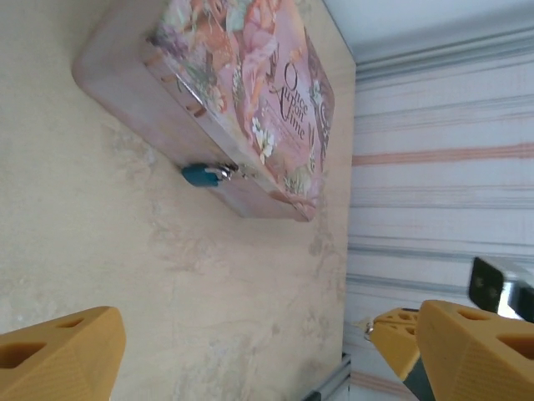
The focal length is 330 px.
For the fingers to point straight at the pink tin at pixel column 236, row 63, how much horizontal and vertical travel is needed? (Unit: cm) left: 2.2, up: 5.7
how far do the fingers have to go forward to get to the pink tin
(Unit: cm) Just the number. 18.4
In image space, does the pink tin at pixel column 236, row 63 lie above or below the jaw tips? above
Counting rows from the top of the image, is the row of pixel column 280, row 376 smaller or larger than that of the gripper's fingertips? larger
